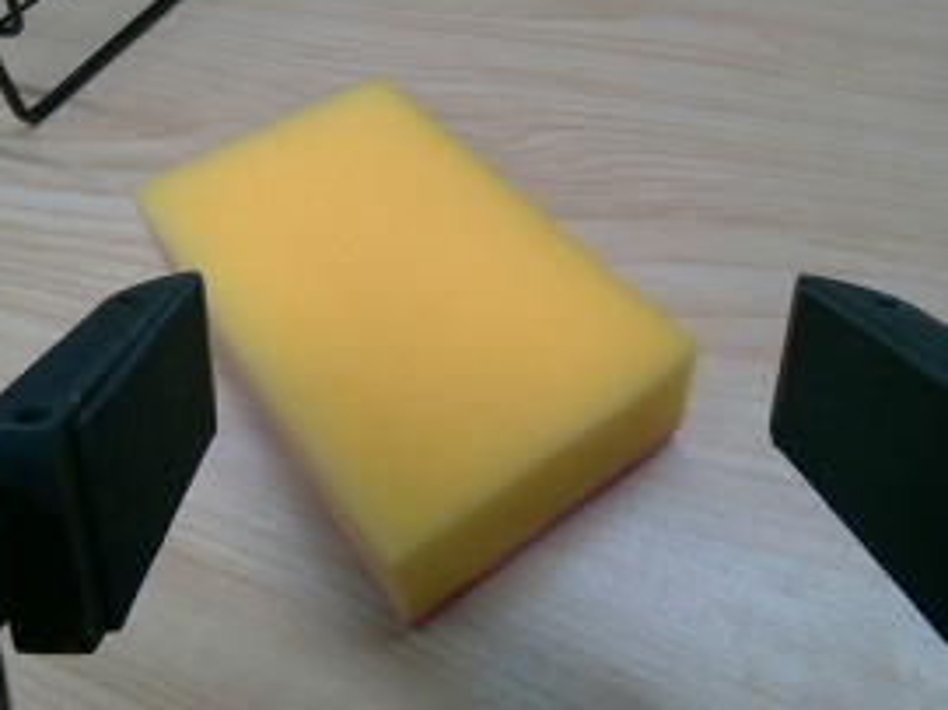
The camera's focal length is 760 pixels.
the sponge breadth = 0.067 m.
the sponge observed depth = 0.134 m.
